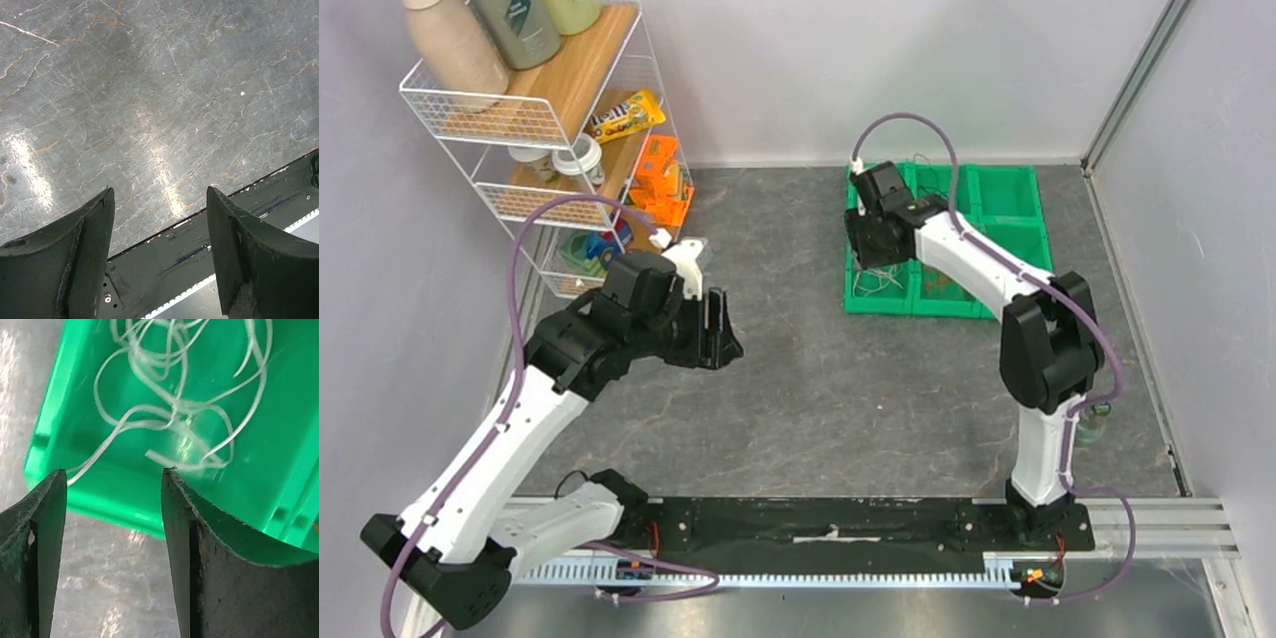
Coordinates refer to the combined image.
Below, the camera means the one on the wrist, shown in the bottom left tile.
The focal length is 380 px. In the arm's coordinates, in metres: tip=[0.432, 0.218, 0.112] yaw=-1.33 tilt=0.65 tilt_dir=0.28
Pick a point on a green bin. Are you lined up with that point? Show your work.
Green bin: at (91, 424)
Spot straight below the gripper: (118, 429)
Error right in the image ≈ -0.017 m
Error up in the image ≈ 0.004 m
Image right, in the arm's axes = (cos(yaw), sin(yaw)) = (cos(-1.33), sin(-1.33)) = (0.238, -0.971)
Image up, in the arm's axes = (-sin(yaw), cos(yaw)) = (0.971, 0.238)
Move = error right * image right + error up * image up = -0.017 * (0.238, -0.971) + 0.004 * (0.971, 0.238) = (0.000, 0.017) m
New position = tip + move = (0.432, 0.218) + (0.000, 0.017) = (0.432, 0.235) m
Length of the move = sqrt(0.000^2 + 0.017^2) = 0.017 m
Lined up (within 0.02 m)? 0.017 < 0.02, so yes
